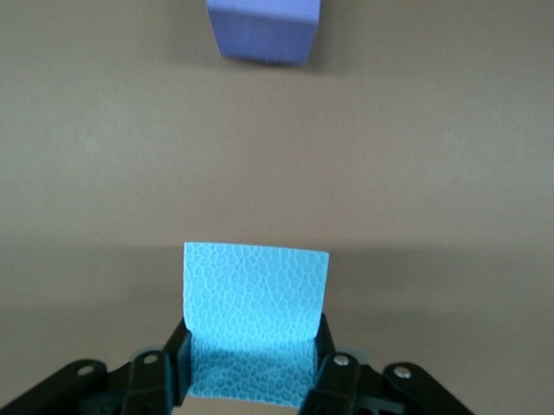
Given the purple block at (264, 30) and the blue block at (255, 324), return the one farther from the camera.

The purple block

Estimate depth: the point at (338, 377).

4.2 inches

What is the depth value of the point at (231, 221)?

9.4 inches

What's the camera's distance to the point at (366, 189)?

9.6 inches

